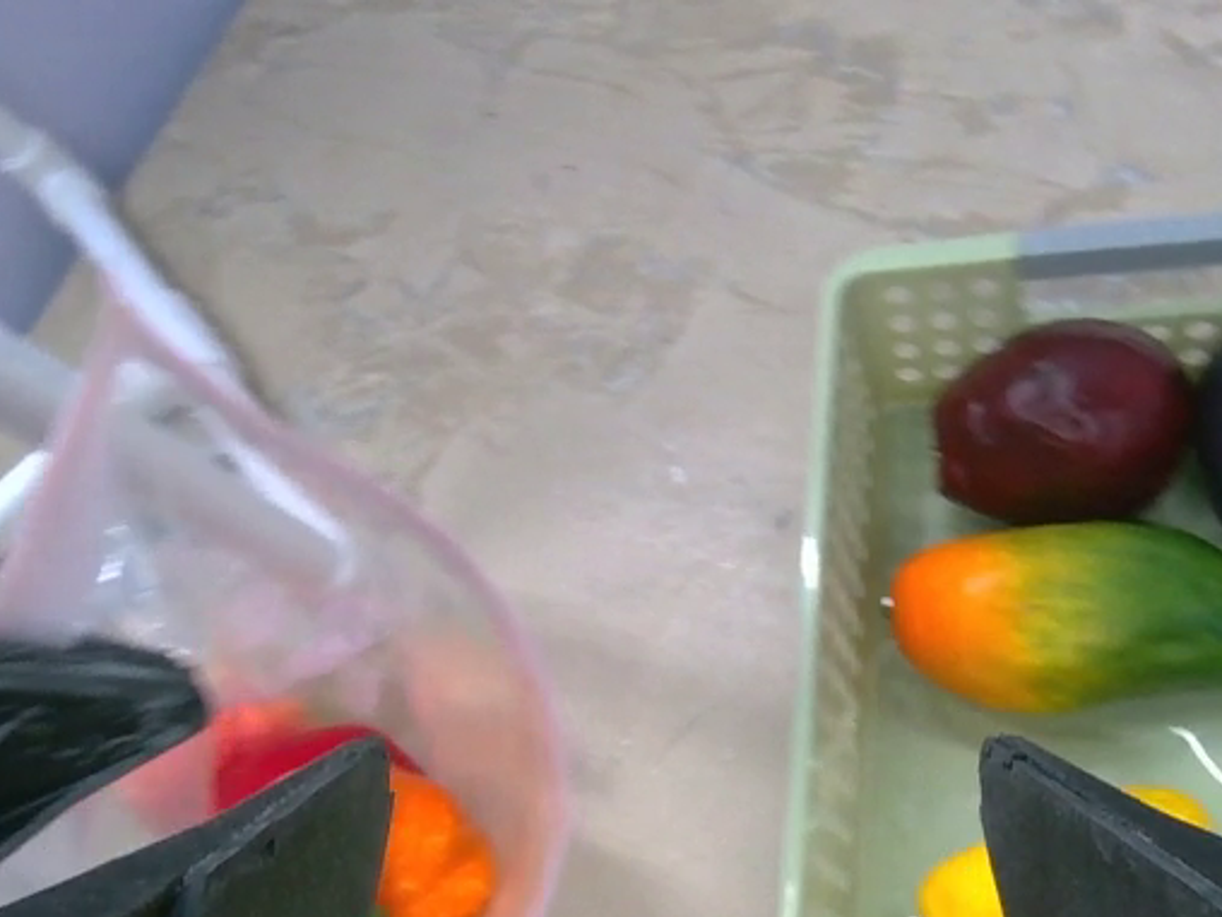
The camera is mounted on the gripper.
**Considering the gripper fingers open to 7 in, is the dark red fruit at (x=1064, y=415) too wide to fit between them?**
No

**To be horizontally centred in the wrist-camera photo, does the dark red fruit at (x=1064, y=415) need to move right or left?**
Left

